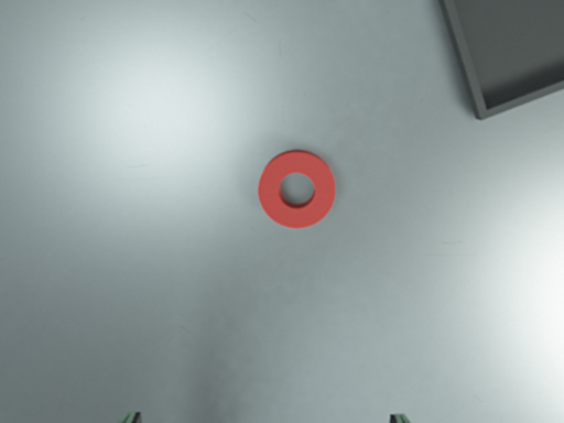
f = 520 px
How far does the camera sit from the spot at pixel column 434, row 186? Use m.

~0.466 metres

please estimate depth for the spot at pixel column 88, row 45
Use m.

~0.450 metres

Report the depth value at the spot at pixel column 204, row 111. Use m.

~0.460 metres

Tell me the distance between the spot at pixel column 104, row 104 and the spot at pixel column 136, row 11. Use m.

~0.085 metres

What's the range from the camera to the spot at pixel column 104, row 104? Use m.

~0.462 metres

